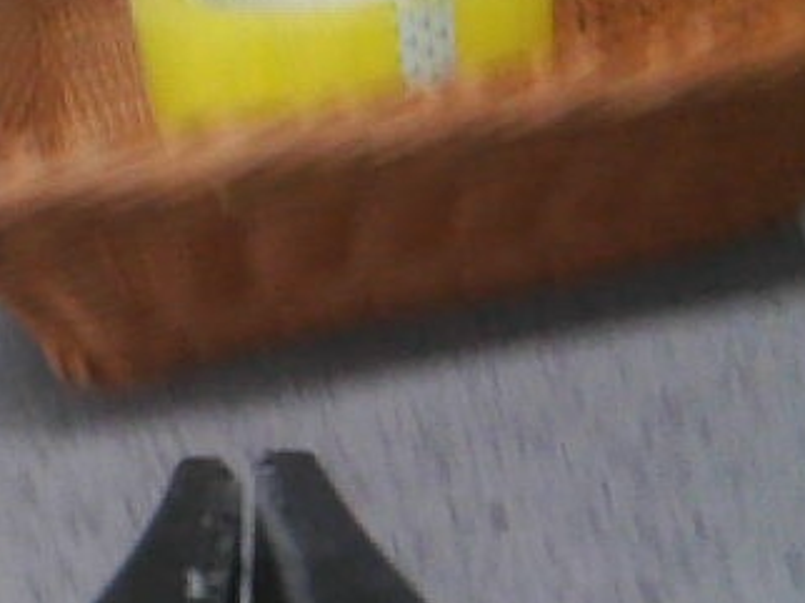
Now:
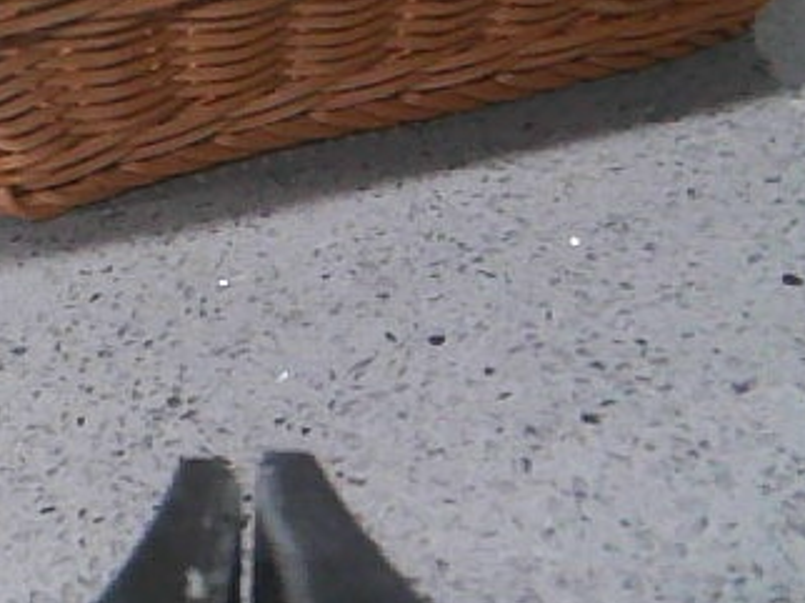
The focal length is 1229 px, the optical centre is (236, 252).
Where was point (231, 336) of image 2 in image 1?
hidden
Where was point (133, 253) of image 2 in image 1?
[203, 424]
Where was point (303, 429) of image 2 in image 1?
out of view
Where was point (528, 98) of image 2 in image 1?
[581, 281]
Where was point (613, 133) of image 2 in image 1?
[664, 316]
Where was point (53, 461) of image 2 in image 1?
out of view
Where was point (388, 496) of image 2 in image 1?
out of view
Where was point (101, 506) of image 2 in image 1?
out of view
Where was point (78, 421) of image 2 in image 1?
hidden
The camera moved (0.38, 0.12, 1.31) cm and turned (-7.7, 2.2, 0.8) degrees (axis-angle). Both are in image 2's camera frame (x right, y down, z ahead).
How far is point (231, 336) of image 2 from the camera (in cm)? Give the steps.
Same point in image 1: hidden, so can't triangulate
Depth ≈ 21.7 cm
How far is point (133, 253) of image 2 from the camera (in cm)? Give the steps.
Same point in image 1: (203, 424)
Lens distortion: small
Without the rotation = (203, 424) rotated by (7.7, -2.2, -0.8) degrees = (157, 259)
Parallax in x = 157 - 133 = 24 px
Pixels from centre = 157 - 236 = -79 px
Depth = (focal length * move right - pixels from centre * move ahead) / parallax = (1229 * 0.38 - (-79) * 1.31) / 24 = (467.02 - (-103.49)) / 24 = 570.51 / 24 = 23.8 cm
